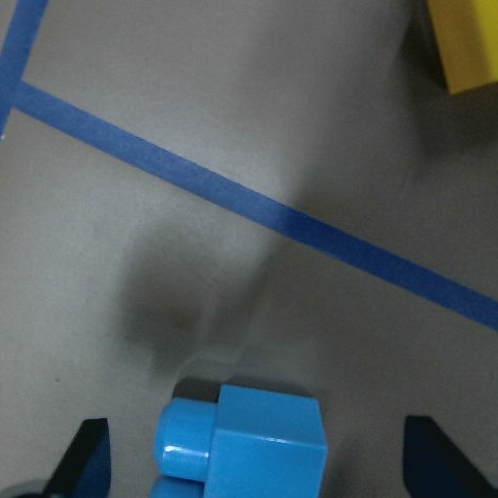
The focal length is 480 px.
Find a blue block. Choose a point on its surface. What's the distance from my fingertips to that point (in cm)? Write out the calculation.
Where the fingertips would meet: at (258, 423), depth ≈ 16.0 cm
Blue block: at (256, 443), depth ≈ 14.1 cm
Forward = object depth - fingertip depth = 14.1 - 16.0 = -1.9 cm
Right of the fingertips ≈ -0.2 cm
Down from the fingertips ≈ -0.1 cm
Distance = √(forward² + right² + down²) = √((-1.9)² + (-0.2)² + (-0.1)²) = 1.9 cm
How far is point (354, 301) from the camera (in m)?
0.164
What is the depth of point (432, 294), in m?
0.162
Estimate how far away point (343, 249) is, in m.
0.160
